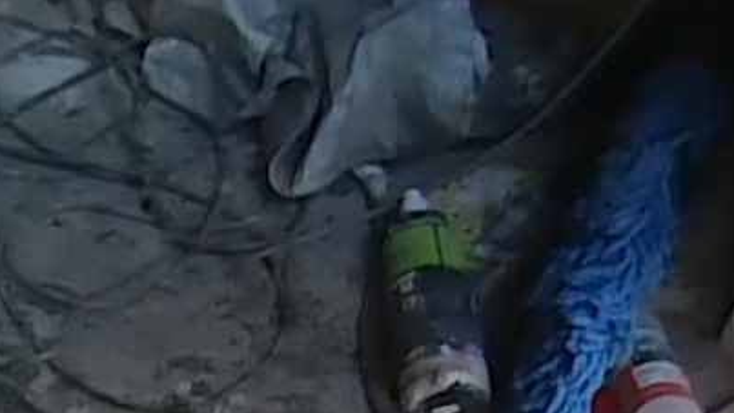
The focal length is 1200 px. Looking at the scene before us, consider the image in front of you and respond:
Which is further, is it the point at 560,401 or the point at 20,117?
the point at 20,117

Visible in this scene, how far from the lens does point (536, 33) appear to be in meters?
1.31

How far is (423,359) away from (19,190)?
0.49 meters

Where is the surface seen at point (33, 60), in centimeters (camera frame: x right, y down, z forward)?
(-38.8, -16.9, 138.4)

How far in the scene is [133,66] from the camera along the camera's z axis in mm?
1355

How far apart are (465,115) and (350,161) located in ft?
0.44

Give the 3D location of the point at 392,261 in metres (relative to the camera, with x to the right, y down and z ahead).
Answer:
(0.024, 0.053, 1.146)

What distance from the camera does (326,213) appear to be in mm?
1269

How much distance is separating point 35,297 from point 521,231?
496 millimetres

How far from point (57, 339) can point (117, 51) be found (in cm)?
39.1

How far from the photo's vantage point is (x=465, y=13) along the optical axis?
1.26m

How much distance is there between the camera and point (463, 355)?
3.494 feet

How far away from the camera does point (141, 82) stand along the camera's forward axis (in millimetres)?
1346

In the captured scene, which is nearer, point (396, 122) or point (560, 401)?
point (560, 401)

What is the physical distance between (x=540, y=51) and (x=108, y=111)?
0.48 meters

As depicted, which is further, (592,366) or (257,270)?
(257,270)

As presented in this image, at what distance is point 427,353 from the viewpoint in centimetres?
106.0

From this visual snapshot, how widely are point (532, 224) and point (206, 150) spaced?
14.12 inches

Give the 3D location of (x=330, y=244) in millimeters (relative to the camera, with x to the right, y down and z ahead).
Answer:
(-39, 40, 1249)

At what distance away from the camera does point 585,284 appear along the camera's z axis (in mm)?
1061

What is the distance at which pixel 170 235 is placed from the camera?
1.23 m
